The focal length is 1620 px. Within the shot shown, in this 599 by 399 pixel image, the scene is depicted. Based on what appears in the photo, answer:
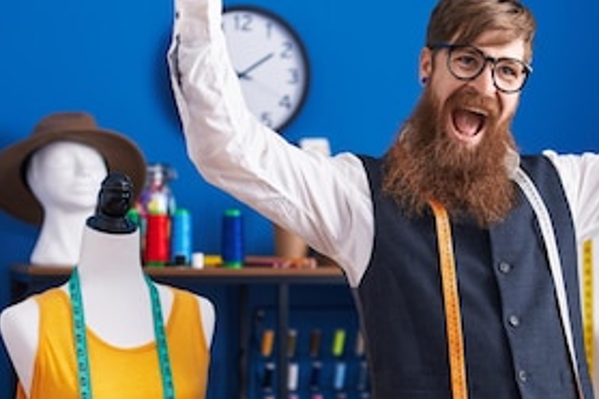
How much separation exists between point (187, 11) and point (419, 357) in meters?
0.74

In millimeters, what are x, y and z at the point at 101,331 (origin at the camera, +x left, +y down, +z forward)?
(444, 297, 3644)

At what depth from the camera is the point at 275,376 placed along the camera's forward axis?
4.45 metres

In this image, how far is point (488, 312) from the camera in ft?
9.31

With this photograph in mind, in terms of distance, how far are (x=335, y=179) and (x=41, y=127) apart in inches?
54.9

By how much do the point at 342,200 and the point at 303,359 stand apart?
5.60 ft

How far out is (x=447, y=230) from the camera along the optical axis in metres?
2.88

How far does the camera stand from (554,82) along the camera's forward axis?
4.83 m

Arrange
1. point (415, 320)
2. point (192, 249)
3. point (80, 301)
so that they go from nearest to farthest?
point (415, 320), point (80, 301), point (192, 249)

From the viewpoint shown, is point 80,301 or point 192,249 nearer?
point 80,301

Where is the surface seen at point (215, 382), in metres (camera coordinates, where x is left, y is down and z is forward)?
(0.23, 0.51, 4.50)

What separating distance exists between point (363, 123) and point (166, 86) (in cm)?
59

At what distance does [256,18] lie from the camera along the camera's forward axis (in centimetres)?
457

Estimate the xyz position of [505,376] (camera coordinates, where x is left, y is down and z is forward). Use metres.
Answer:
(-0.36, 0.31, 2.80)

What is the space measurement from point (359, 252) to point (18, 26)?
182cm

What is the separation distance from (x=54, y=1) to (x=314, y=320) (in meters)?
1.14

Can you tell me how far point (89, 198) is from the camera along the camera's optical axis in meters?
4.08

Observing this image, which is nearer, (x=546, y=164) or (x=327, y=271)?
(x=546, y=164)

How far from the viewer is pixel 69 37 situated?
445 centimetres

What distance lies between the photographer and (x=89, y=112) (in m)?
4.46

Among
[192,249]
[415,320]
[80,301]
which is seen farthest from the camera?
[192,249]

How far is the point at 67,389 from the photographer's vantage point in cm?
357

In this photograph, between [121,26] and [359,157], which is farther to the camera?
[121,26]
